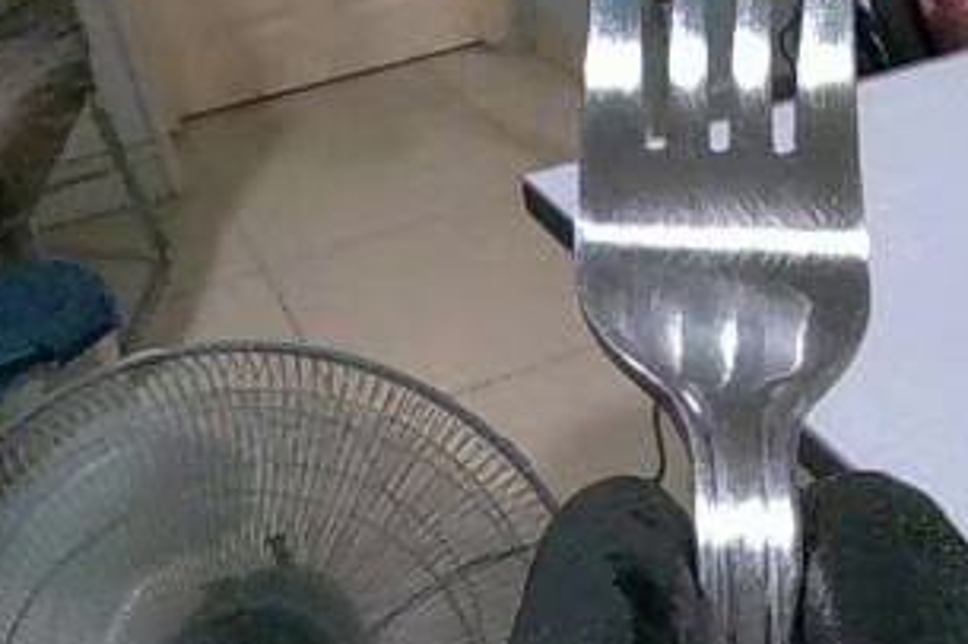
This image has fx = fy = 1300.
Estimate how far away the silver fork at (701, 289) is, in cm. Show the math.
Actual size: about 2.5 cm
Edge pixels: (581, 295), (869, 281)
Apparent size = sqrt((869 - 581)^2 + (295 - 281)^2) = 288 px
Depth = focal length * actual size / apparent size = 1300 * 2.5 / 288 = 11.3 cm
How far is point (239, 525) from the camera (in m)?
0.755
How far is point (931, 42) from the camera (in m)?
0.868
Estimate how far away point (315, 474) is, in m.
0.758
